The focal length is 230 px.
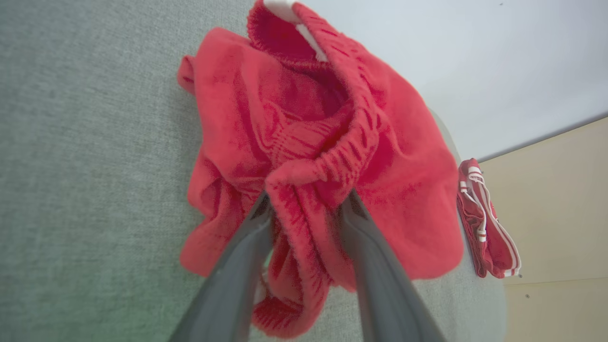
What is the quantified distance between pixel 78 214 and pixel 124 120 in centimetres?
4.6

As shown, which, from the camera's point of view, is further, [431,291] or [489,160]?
[489,160]

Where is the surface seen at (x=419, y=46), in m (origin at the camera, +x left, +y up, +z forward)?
(-0.261, 0.312, 0.519)

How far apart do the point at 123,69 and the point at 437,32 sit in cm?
59.9

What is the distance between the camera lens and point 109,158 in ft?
0.316

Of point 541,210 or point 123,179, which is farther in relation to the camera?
point 541,210

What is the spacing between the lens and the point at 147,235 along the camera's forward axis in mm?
98

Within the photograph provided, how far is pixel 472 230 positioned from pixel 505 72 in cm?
54.9

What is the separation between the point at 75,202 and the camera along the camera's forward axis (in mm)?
85

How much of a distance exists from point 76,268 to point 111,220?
20mm

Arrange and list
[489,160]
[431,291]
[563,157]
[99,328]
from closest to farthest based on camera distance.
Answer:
[99,328] < [431,291] < [563,157] < [489,160]

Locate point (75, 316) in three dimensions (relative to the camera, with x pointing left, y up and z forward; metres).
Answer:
(0.083, -0.048, 0.077)

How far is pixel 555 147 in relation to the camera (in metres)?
0.897

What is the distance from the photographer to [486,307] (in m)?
0.336

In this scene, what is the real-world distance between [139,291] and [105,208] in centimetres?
3.7

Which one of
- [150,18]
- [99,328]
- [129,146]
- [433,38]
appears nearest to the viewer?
[99,328]

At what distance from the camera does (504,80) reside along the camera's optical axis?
0.634 meters

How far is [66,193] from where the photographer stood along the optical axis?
3.31 inches

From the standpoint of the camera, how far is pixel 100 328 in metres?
0.081

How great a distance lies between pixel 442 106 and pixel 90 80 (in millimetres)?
838

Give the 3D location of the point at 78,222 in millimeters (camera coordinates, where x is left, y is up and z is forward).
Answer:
(87, -15, 84)

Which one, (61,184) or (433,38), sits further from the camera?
(433,38)

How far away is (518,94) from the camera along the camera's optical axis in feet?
2.243
